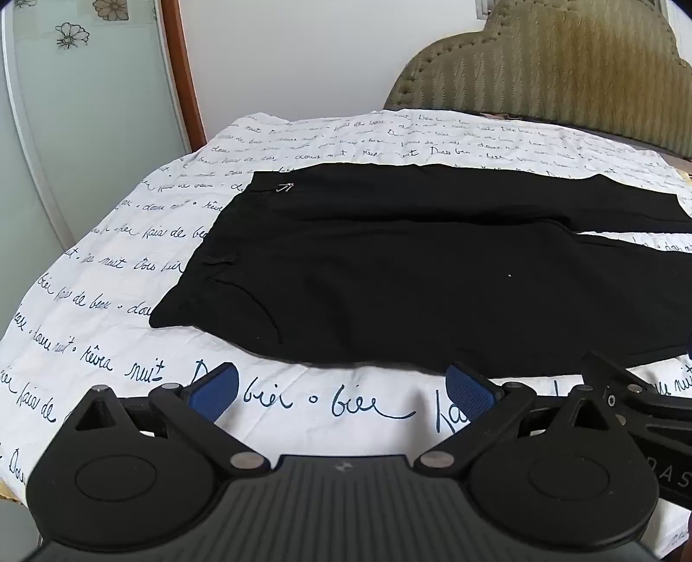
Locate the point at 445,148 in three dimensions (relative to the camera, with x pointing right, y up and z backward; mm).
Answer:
(183, 255, -515)

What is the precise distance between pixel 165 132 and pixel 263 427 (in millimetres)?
1196

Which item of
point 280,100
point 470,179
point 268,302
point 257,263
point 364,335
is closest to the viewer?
point 364,335

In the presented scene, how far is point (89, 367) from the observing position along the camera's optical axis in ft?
0.665

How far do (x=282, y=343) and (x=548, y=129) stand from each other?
0.835m

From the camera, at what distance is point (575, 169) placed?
43.5cm

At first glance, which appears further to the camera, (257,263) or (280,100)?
(280,100)

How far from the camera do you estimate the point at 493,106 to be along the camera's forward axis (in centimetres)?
94.9

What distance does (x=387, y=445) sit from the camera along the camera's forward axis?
149 millimetres

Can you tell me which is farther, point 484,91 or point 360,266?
point 484,91

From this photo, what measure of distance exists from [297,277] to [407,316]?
0.097 meters

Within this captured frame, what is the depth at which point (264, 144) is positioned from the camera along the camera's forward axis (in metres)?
0.635

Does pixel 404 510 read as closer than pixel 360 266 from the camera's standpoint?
Yes

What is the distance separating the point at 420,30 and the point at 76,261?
1198 millimetres

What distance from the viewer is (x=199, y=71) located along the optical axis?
38.19 inches

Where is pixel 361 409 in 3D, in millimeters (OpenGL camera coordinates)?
(11, -63, -167)

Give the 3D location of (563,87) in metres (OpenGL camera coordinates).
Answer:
(0.844, 0.778, -0.827)

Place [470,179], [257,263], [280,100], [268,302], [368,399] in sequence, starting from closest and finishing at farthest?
[368,399] → [268,302] → [257,263] → [470,179] → [280,100]

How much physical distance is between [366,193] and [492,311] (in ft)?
0.727

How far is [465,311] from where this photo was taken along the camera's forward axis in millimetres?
217

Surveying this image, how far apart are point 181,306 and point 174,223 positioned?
18.7 cm

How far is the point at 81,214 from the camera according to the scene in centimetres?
60.4

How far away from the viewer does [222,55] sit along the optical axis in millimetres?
935
